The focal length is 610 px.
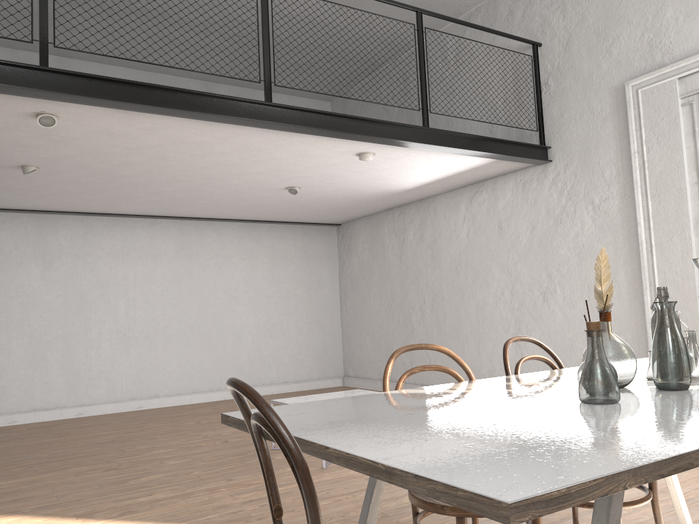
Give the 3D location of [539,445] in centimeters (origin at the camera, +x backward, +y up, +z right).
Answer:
(-112, -33, 35)

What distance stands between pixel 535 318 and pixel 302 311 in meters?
3.86

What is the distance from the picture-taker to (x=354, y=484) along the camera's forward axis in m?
3.75

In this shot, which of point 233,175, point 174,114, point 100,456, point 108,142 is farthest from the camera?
point 233,175

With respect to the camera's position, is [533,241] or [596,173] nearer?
[596,173]

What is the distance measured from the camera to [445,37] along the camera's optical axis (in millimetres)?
7257

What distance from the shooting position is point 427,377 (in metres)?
7.53

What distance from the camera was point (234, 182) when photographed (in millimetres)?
6182

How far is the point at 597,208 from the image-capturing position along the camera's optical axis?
5.48 metres

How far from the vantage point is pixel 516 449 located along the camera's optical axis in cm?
110

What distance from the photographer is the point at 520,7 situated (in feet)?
20.5

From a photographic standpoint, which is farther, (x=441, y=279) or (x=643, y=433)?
(x=441, y=279)

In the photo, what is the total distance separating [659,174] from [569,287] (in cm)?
130

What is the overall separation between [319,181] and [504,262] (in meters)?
2.14

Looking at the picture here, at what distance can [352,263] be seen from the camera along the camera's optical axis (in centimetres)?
902

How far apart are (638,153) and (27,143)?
4918 mm

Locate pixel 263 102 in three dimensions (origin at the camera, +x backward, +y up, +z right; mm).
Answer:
(-4309, 1177, -610)

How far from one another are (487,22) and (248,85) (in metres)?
3.64

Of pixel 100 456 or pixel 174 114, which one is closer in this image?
pixel 174 114

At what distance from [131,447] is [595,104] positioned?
514 cm

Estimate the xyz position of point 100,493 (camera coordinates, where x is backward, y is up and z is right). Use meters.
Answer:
(-3.83, -1.43, -1.57)

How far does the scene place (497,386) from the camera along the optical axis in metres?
2.02

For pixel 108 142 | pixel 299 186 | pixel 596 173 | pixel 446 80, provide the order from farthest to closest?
1. pixel 446 80
2. pixel 299 186
3. pixel 596 173
4. pixel 108 142
